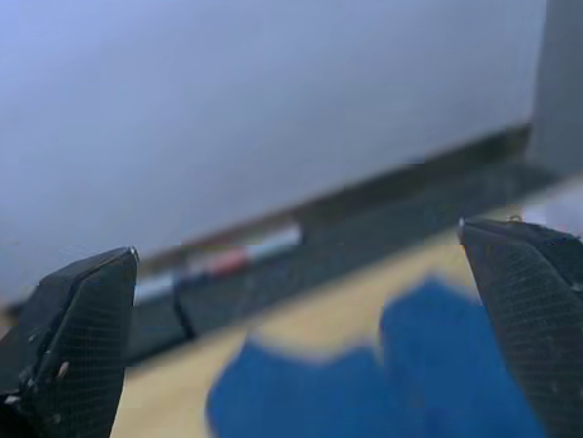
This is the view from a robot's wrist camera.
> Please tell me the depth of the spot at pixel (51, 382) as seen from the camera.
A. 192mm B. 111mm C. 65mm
C
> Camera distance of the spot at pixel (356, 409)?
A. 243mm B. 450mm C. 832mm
A
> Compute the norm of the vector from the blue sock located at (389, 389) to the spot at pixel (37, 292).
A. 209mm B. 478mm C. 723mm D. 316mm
A
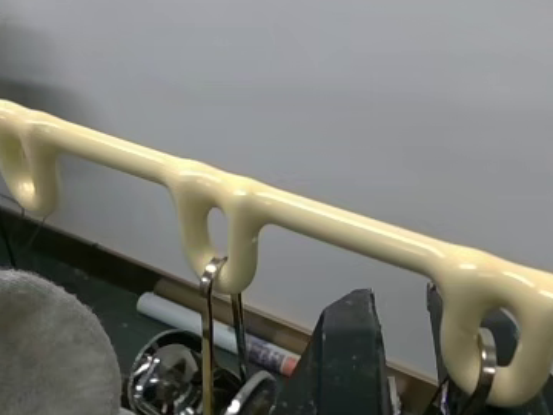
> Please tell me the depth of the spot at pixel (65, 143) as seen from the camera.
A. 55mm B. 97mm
B
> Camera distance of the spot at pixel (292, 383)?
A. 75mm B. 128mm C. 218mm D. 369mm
A
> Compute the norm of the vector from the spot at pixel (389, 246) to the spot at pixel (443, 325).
12mm
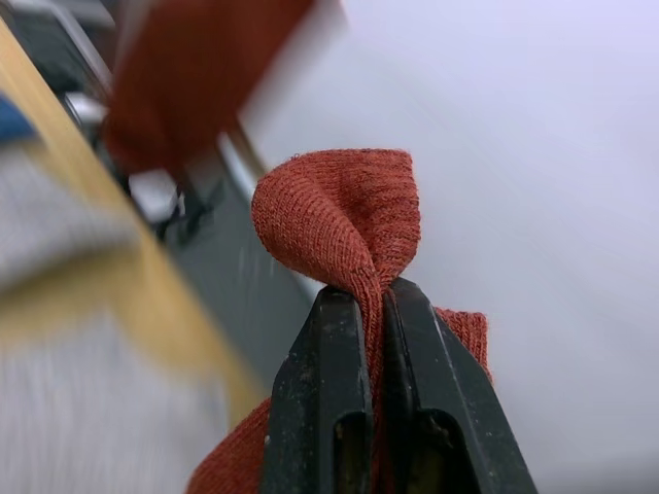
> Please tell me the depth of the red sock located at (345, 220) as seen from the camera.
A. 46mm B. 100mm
B
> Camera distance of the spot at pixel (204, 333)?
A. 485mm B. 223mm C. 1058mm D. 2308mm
B
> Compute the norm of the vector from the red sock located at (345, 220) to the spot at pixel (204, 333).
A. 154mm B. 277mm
A
